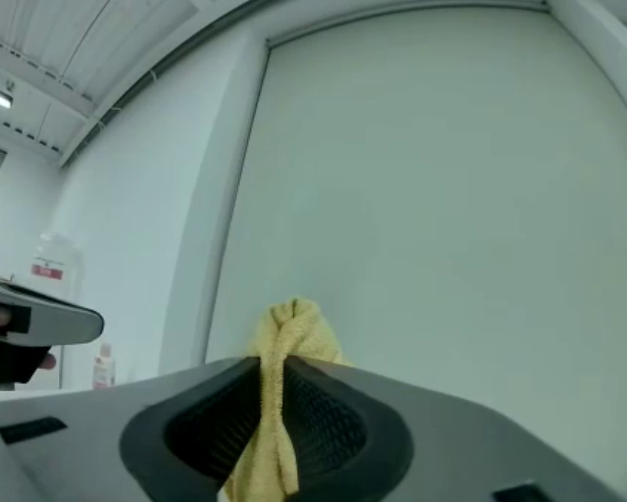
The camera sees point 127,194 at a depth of 814mm.
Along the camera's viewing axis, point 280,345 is 104mm out.
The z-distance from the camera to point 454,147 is 564mm.
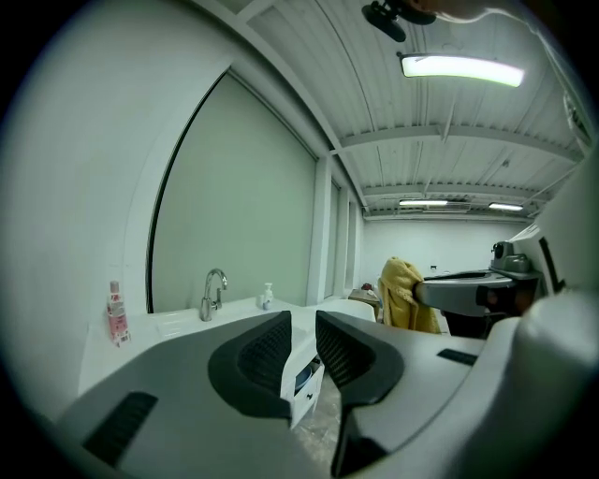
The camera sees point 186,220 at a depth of 653mm.
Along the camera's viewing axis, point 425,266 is 3163mm out.
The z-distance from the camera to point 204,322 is 518mm.
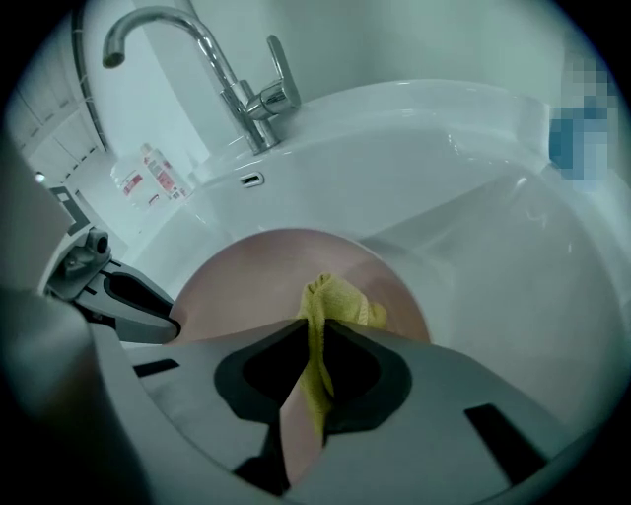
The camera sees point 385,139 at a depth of 99mm.
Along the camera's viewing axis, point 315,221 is 188mm out.
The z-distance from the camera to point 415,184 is 108mm.
